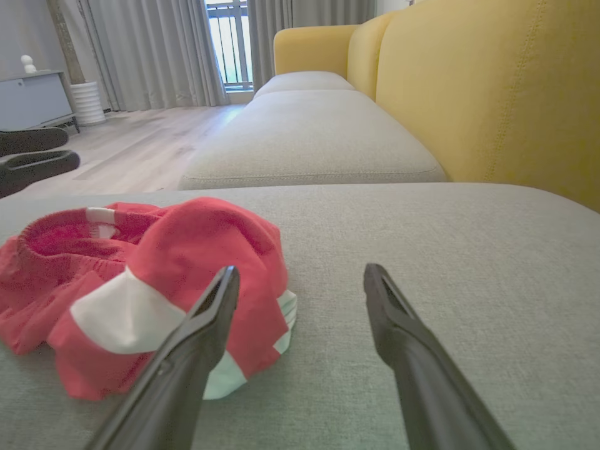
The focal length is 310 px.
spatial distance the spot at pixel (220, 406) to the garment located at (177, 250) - 9.4 centimeters.
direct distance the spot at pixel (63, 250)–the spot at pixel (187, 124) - 282.1 centimeters.
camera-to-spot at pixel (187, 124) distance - 276.5 centimeters.
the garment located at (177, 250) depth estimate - 13.6 centimeters.
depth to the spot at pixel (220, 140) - 75.5 centimeters.
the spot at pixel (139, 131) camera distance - 261.6 centimeters.
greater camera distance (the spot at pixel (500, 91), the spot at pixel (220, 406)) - The spot at pixel (500, 91).
